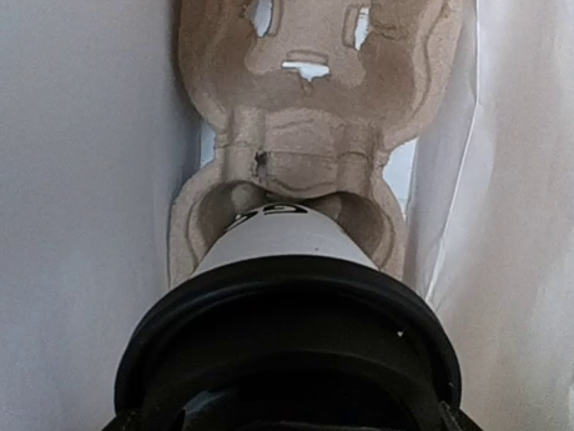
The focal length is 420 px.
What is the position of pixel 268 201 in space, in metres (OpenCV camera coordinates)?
(-0.008, -0.006, 0.196)

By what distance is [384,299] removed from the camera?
3.36 inches

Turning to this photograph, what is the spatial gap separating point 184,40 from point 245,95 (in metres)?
0.036

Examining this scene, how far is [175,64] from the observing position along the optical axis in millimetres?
172

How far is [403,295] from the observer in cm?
8.7

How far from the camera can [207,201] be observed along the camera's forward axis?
19.2cm

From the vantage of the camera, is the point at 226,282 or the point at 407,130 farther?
the point at 407,130

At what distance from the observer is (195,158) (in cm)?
20.9

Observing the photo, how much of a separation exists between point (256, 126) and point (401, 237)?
0.080 metres

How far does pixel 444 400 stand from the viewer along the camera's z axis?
0.303 ft

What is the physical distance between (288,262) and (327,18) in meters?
0.126

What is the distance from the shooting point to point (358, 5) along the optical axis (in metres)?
0.163

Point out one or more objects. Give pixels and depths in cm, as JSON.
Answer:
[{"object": "takeout coffee", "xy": [291, 335], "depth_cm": 7.5}]

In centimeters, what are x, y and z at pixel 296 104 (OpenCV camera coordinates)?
(0.4, -4.7, 17.4)

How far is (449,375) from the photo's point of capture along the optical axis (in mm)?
91

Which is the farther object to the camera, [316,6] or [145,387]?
[316,6]

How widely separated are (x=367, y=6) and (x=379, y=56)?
2.4 cm

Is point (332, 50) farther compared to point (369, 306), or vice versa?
point (332, 50)
